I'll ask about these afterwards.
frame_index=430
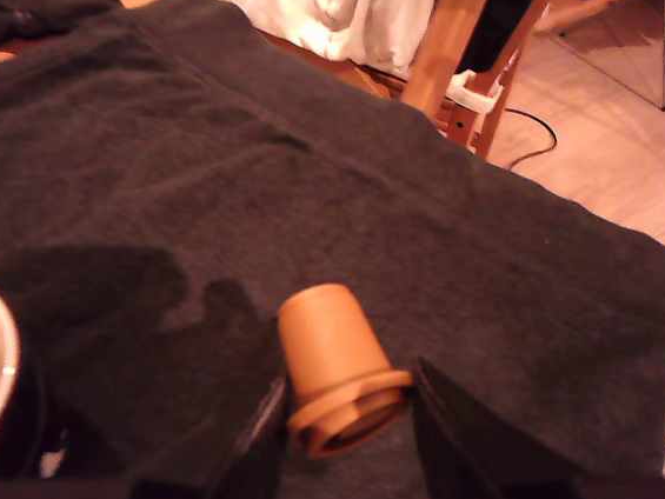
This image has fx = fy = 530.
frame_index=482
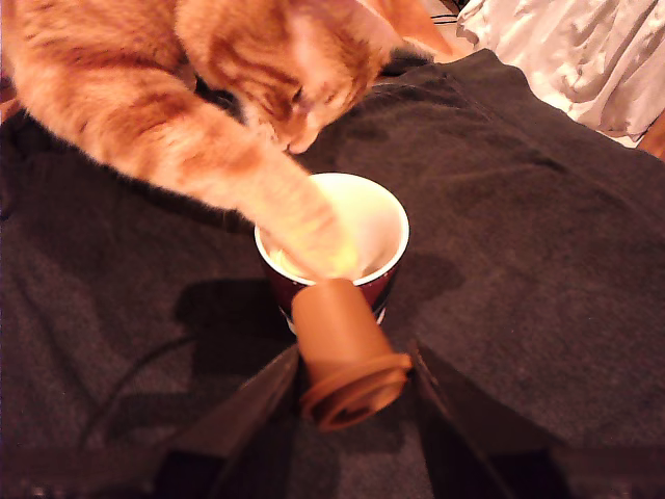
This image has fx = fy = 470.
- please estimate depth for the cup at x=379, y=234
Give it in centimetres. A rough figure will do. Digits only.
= 27
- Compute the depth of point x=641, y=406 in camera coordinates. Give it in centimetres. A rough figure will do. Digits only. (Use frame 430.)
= 25
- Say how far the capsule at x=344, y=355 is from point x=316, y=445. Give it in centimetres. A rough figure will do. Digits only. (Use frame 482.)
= 16
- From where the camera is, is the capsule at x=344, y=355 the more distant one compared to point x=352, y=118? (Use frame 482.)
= No
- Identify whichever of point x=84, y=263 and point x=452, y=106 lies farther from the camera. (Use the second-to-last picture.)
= point x=452, y=106
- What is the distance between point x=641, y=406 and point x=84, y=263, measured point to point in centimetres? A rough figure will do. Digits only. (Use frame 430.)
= 28
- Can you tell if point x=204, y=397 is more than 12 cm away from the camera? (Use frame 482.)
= Yes
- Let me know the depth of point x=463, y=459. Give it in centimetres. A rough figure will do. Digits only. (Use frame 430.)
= 9
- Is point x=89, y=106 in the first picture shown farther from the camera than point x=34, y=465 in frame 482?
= Yes
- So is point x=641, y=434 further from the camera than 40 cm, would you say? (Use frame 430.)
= No
